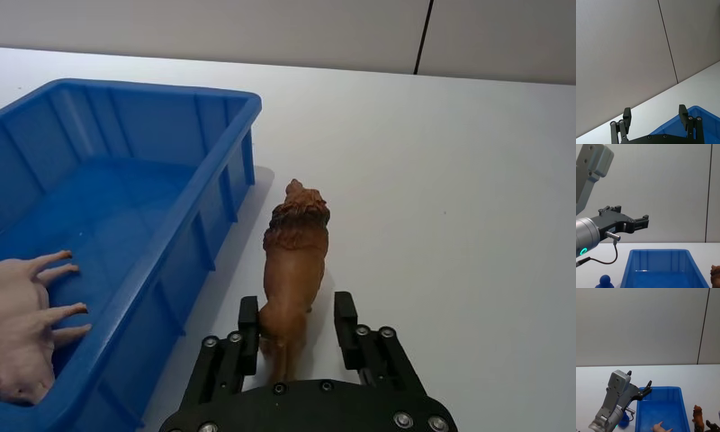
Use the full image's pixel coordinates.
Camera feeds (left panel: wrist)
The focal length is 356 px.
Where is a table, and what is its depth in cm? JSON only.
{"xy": [450, 180], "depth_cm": 30.9}
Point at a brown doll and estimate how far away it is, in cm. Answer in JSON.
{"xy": [295, 247], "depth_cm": 17.2}
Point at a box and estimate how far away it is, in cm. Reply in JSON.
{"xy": [136, 88], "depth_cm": 27.6}
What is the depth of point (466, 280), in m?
0.23
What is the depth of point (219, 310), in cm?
21.5
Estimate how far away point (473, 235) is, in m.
0.26
